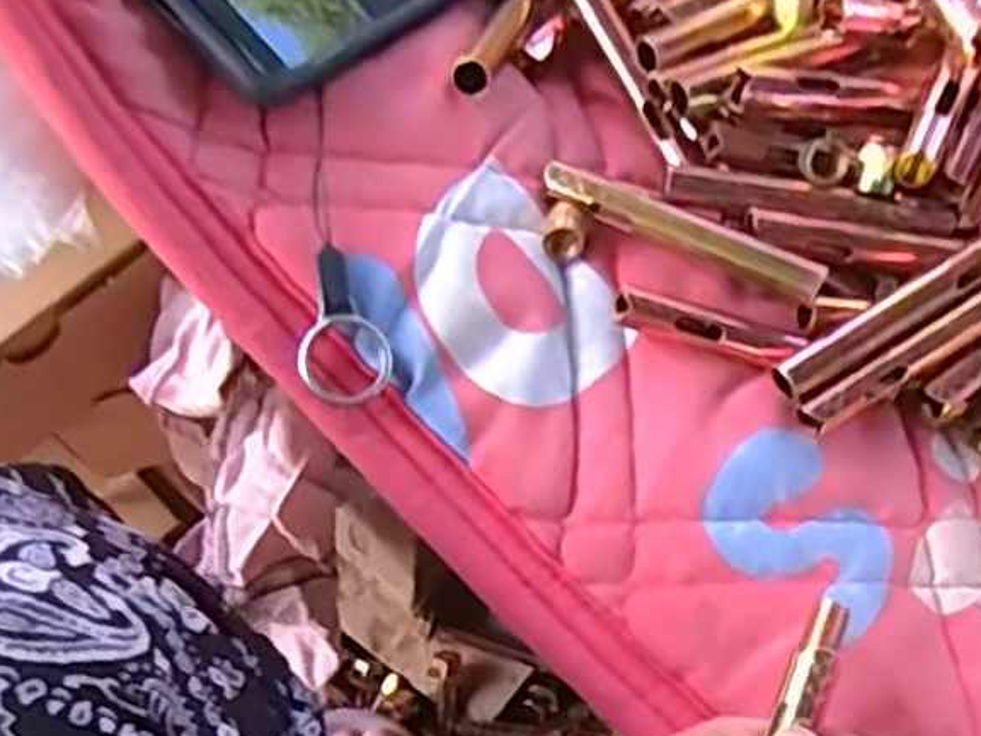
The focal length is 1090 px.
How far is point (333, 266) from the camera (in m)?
0.29
